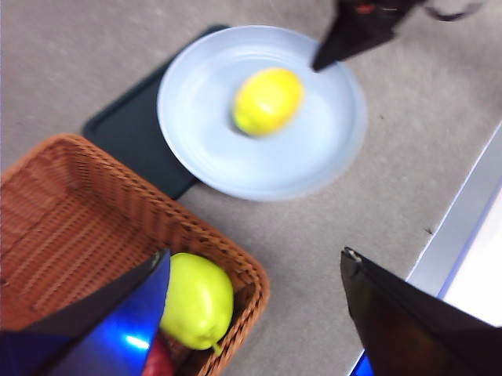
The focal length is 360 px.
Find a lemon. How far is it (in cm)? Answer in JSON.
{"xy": [269, 98], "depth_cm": 38.3}
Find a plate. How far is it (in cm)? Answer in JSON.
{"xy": [285, 164], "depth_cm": 43.1}
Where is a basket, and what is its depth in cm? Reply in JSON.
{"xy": [82, 219], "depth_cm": 40.3}
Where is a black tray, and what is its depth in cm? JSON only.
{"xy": [124, 129], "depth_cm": 46.2}
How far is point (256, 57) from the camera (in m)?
0.459
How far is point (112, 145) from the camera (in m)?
0.452
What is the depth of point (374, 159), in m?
0.449
